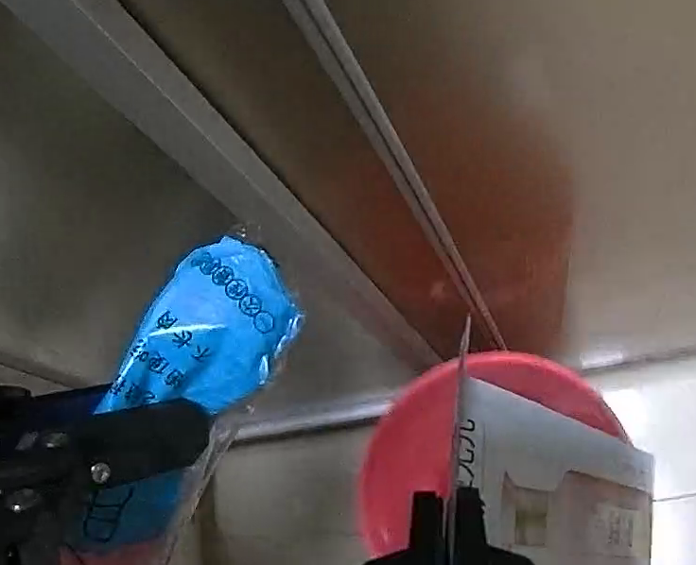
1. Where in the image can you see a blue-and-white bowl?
I'd need a view that shows the blue-and-white bowl, and this one doesn't.
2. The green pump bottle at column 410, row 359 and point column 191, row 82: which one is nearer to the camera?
I'd need a view that shows the green pump bottle, and this one doesn't.
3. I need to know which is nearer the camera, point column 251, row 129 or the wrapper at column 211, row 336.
The wrapper at column 211, row 336
